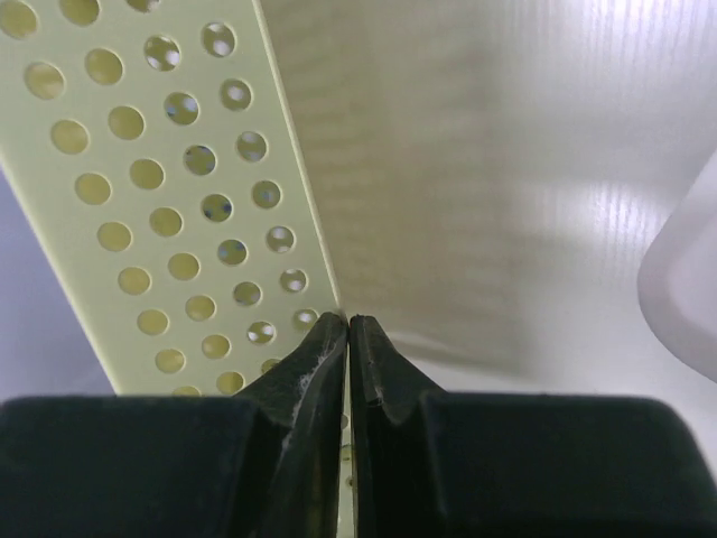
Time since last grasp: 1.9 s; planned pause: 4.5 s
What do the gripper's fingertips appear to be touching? They appear to be at the edge of a pale yellow panel with round holes.
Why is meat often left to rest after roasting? Resting helps the meat keep more of its juices when it is cut.
The spot at (x=186, y=242) and the spot at (x=589, y=275): which of them is farther from the lens? Answer in a sentence. The more distant is the spot at (x=589, y=275).
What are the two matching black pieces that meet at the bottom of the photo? They are the two fingers of a gripper.
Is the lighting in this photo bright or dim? The lighting is fairly bright, with soft reflections on the pale surface.
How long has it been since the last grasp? 1.9 s
